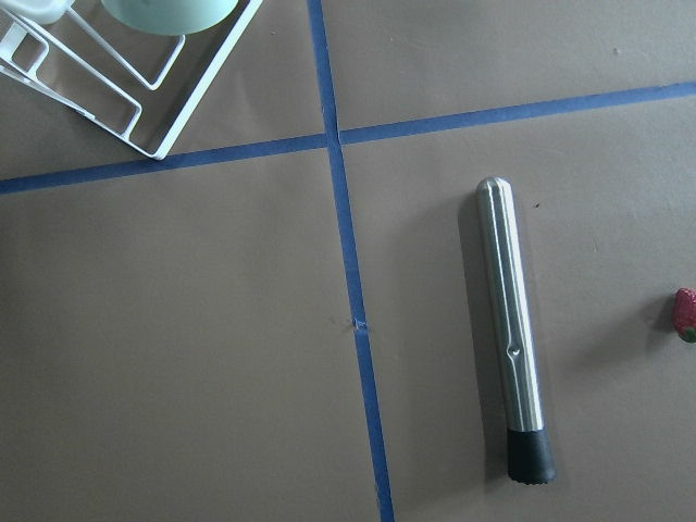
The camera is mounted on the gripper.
- real distance point (177, 152) to point (485, 156) (centimeters): 22
- true distance point (532, 394) to point (104, 295) (centimeters): 30
- point (556, 264) depth (from camera) (centimeters): 36
- point (368, 406) depth (from camera) (centimeters): 36
- Euclidean point (368, 406)–point (134, 412) (centimeters): 17
- point (532, 394) depth value (centimeters): 34
